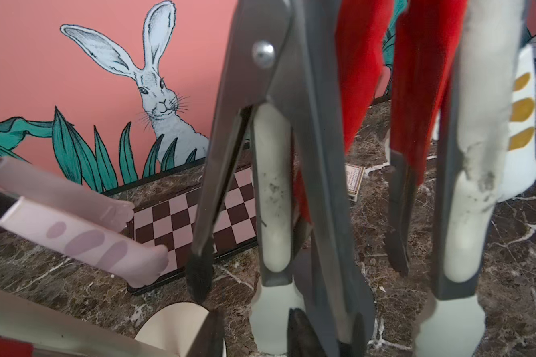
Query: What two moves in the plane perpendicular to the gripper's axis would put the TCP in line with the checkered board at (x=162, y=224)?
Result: 15.9cm to the left and 20.7cm down
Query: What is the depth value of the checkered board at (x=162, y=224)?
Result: 46.2cm
